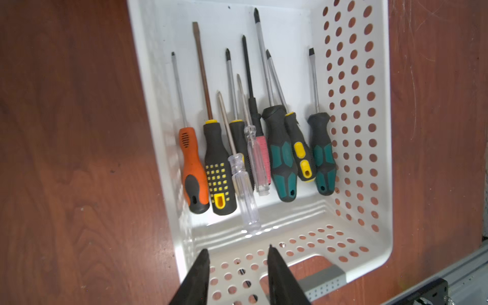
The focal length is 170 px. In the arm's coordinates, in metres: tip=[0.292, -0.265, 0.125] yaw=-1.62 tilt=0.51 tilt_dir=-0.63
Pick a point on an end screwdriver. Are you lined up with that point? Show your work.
End screwdriver: pixel (195, 189)
Spot straight below the gripper: (213, 204)
Offset right in the picture ≈ -0.017 m
Offset up in the picture ≈ 0.016 m
Picture right, in the arm's axes = (cos(yaw), sin(yaw)) = (cos(-1.62), sin(-1.62)) = (-0.049, -0.999)
Picture up, in the arm's axes = (-sin(yaw), cos(yaw)) = (0.999, -0.049)
Move = offset right * picture right + offset up * picture up = -0.017 * (-0.049, -0.999) + 0.016 * (0.999, -0.049) = (0.017, 0.016) m
Goal = tip + move = (0.292, -0.265) + (0.017, 0.016) = (0.309, -0.249) m
Distance to move = sqrt(0.017^2 + 0.016^2) = 0.023 m
Lined up (within 0.02 m)? 0.023 >= 0.02, so no
